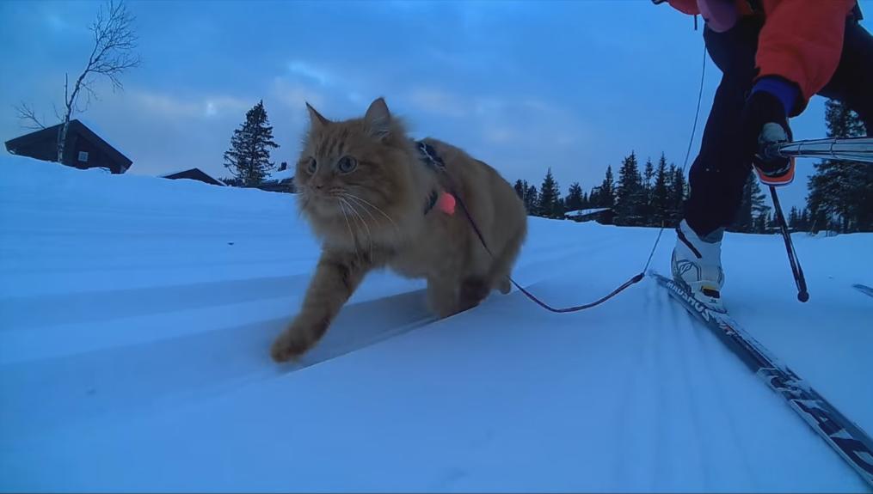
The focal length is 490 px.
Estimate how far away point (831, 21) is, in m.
0.903
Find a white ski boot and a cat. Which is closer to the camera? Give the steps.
White ski boot: pixel (699, 265), depth: about 101.6 cm
Cat: pixel (397, 218), depth: about 88.3 cm
Depths: 88.3 < 101.6
Closer to the camera: cat
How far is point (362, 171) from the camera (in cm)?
90.5
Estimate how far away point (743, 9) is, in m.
1.060
